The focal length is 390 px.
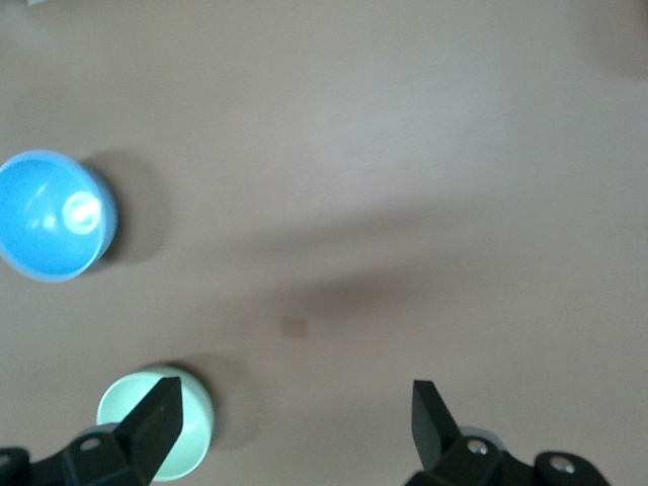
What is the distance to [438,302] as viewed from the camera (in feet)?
1.43

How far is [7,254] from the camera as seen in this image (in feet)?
1.36

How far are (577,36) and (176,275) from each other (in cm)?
49.2

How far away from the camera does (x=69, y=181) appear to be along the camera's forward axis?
1.415ft

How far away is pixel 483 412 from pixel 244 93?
45.0 centimetres

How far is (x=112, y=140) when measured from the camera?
441 mm

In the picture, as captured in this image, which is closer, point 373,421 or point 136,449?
point 136,449

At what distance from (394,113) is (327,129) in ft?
0.23

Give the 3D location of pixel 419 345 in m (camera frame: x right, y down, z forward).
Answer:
(0.106, 0.115, 0.447)

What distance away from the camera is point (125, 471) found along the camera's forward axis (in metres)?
0.09

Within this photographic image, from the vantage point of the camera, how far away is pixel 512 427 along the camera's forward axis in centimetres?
45.3

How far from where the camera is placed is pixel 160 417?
13.0 centimetres

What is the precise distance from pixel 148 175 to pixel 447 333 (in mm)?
383

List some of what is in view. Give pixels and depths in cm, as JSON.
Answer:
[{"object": "blue bowl", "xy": [51, 215], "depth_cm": 43.9}, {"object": "green bowl", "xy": [192, 433], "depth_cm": 47.0}]

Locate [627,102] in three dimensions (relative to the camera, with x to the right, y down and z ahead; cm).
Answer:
(29.7, -14.0, 38.3)

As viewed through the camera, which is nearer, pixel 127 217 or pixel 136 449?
pixel 136 449

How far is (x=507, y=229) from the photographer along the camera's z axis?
1.360 feet

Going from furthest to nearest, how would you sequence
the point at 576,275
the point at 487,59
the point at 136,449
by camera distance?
the point at 576,275
the point at 487,59
the point at 136,449
